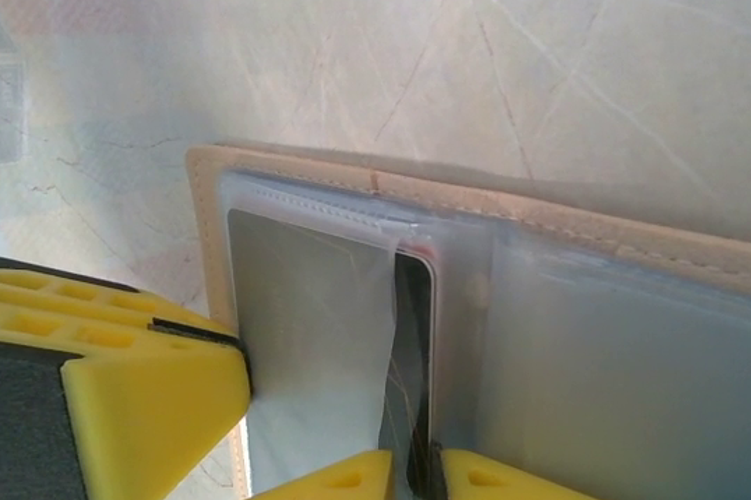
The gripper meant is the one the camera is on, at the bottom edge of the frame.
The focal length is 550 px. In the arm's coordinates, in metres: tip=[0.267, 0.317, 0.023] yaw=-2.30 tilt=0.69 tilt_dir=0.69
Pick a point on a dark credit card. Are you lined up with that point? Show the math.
Dark credit card: at (415, 338)
Spot straight below the gripper: (432, 462)
Gap right in the picture ≈ -0.006 m
Gap up in the picture ≈ 0.022 m
Picture right, in the arm's axes = (cos(yaw), sin(yaw)) = (cos(-2.30), sin(-2.30)) = (-0.666, -0.746)
Picture up, in the arm's axes = (-sin(yaw), cos(yaw)) = (0.746, -0.666)
Move = gap right × picture right + gap up × picture up = -0.006 × (-0.666, -0.746) + 0.022 × (0.746, -0.666) = (0.020, -0.010) m
Target = tip + move = (0.267, 0.317) + (0.020, -0.010) = (0.287, 0.307) m
Distance to move = √(0.020² + (-0.010)²) = 0.022 m
Lined up (within 0.02 m)? 0.022 ≥ 0.02, so no
